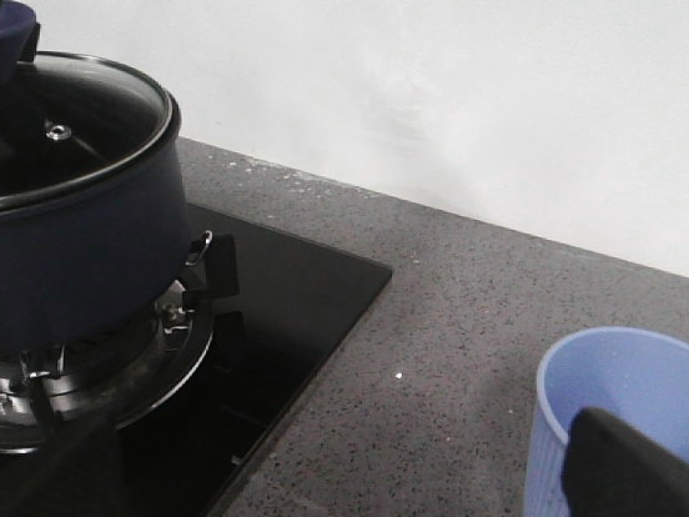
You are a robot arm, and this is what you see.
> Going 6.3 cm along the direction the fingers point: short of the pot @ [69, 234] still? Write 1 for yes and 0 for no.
1
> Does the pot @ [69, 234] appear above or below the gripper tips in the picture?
Above.
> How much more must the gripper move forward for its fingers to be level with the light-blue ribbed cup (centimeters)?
12.7 cm.
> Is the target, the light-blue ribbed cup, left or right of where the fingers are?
Right.
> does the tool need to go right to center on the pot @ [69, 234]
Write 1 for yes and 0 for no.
0
